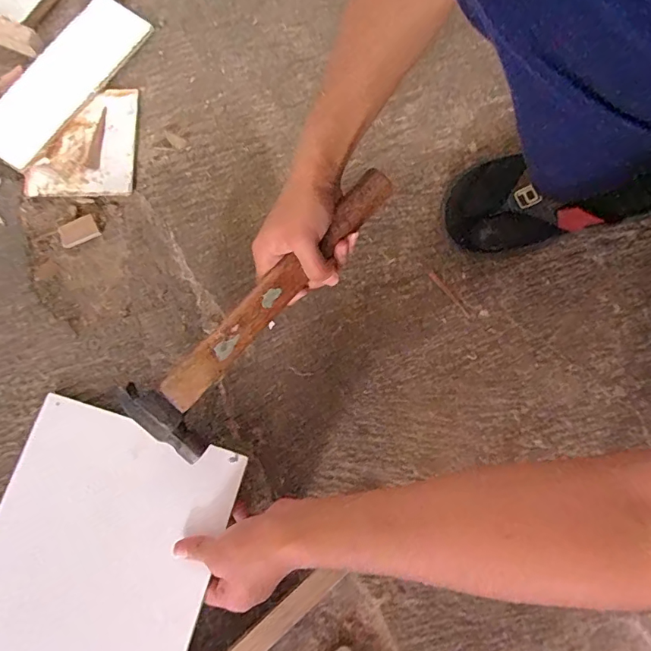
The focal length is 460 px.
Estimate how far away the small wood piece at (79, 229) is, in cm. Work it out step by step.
Edges: (59, 240), (97, 224)
True size: about 4.7 cm
Apparent size = sqrt((97 - 59)^2 + (240 - 224)^2) = 41 px
Depth = focal length * true size / apparent size = 460 * 4.7 / 41 = 52.7 cm
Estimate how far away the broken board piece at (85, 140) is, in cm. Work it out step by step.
Edges: (23, 174), (134, 174)
True size: about 12.9 cm
Apparent size = 134 - 23 = 111 px
Depth = focal length * true size / apparent size = 460 * 12.9 / 111 = 53.5 cm
